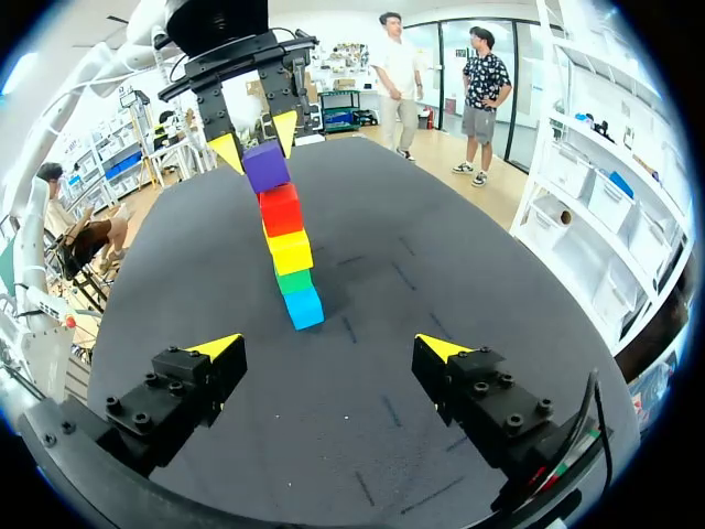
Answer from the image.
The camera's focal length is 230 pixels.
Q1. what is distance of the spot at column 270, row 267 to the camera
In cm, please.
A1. 28.7 centimetres

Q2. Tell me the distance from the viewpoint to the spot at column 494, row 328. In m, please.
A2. 0.192 metres

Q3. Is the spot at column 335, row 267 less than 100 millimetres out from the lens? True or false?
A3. false

